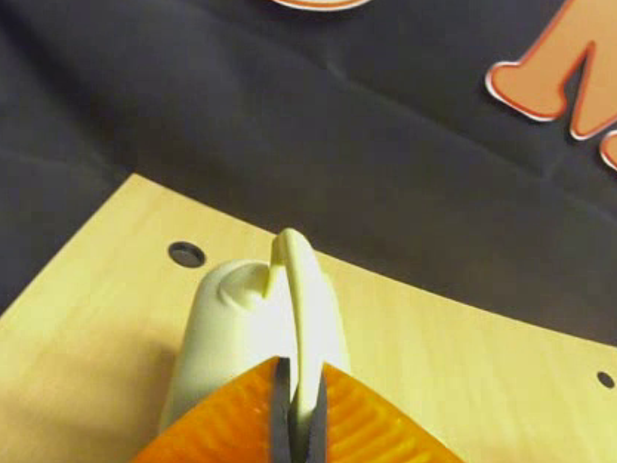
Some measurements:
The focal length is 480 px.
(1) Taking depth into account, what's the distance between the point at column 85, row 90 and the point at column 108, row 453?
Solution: 0.615 m.
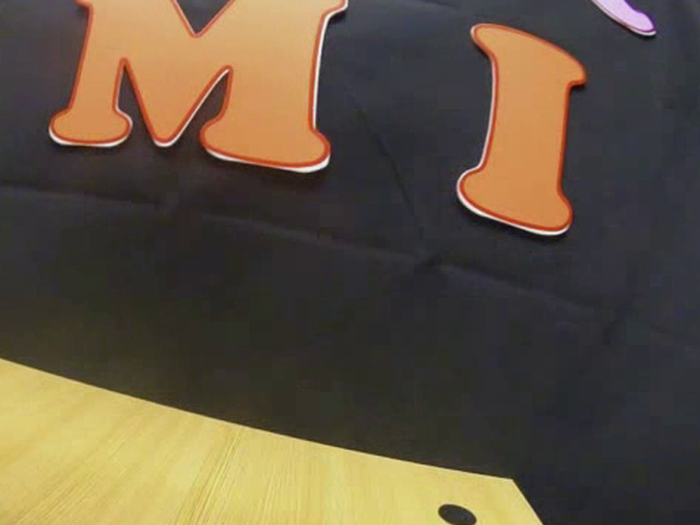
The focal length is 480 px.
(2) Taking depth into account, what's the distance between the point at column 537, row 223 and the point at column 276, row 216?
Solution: 0.318 m.
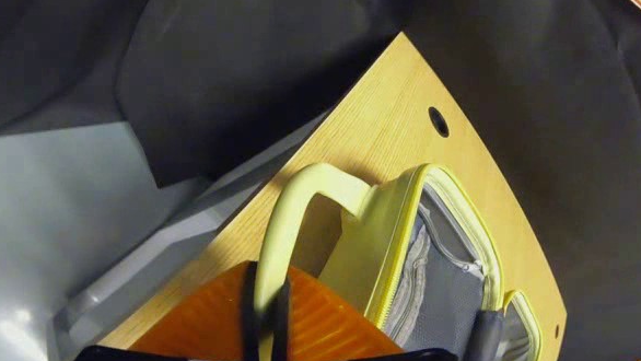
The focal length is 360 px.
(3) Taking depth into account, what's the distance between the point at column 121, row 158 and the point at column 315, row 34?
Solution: 0.716 m.
